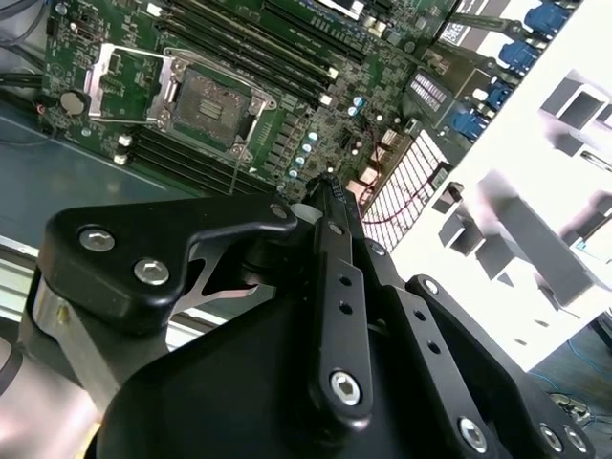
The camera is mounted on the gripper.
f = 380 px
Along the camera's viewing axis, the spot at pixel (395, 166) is 13 in out.
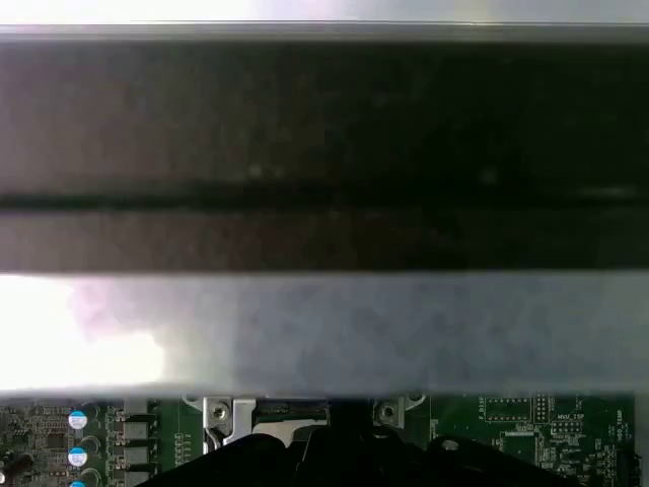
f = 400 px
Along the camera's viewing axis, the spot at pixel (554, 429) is 7 in out.
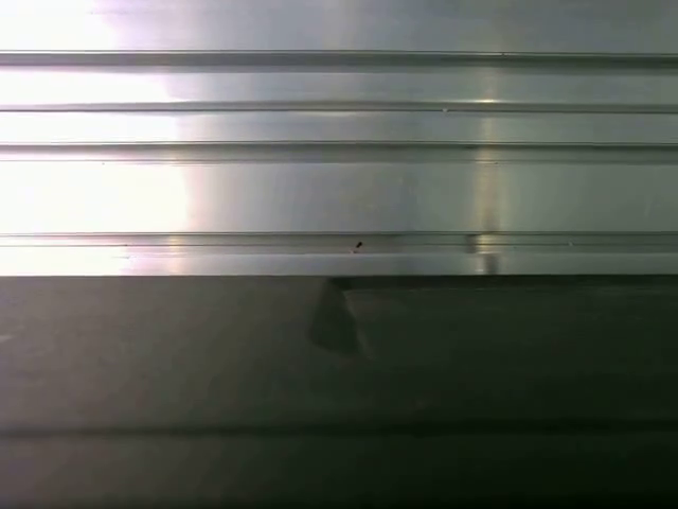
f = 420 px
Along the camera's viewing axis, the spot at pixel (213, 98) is 8 in out.
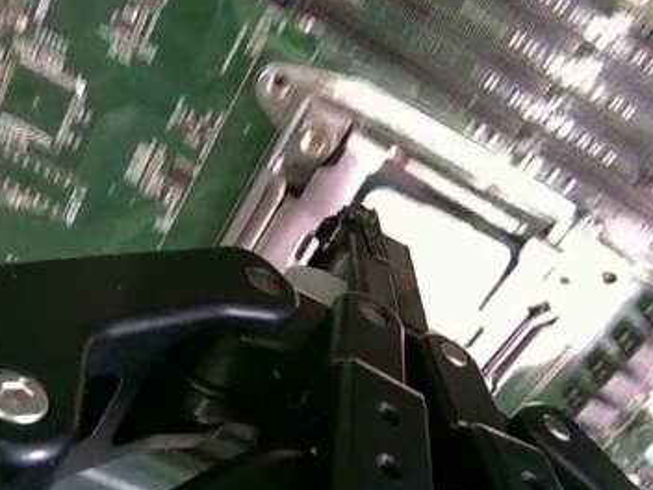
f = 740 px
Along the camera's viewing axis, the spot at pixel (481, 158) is 7 in out.
